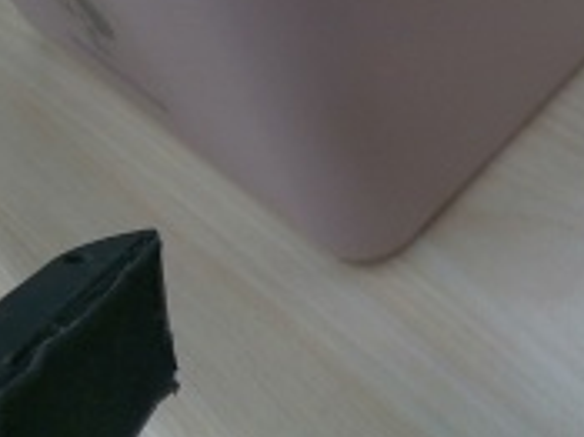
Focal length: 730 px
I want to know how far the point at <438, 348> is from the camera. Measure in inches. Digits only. 8.1
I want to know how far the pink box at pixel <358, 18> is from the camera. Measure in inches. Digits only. 5.9
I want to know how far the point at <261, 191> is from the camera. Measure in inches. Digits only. 9.3
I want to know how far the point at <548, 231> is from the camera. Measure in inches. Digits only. 8.5
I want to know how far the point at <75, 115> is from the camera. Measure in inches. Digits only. 11.7
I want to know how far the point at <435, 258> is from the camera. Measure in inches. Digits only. 8.7
